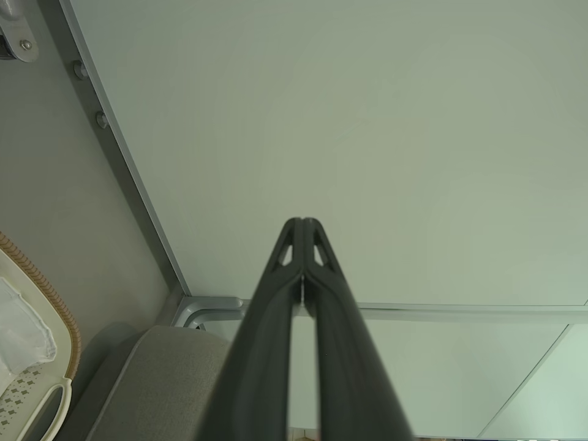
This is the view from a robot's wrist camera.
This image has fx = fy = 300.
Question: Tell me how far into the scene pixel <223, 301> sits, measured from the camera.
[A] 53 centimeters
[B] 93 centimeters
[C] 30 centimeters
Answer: B

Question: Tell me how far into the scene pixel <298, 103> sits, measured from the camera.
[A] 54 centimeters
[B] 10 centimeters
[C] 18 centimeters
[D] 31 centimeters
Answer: A

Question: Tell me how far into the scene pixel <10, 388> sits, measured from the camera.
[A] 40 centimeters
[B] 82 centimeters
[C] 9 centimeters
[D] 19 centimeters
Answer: A

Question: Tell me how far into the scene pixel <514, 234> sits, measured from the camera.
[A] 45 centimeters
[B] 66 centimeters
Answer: B

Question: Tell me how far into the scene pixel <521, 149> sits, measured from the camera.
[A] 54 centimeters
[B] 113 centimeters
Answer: A

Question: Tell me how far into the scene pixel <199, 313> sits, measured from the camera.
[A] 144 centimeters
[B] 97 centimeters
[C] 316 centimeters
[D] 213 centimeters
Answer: B

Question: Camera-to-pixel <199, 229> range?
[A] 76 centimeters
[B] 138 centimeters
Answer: A

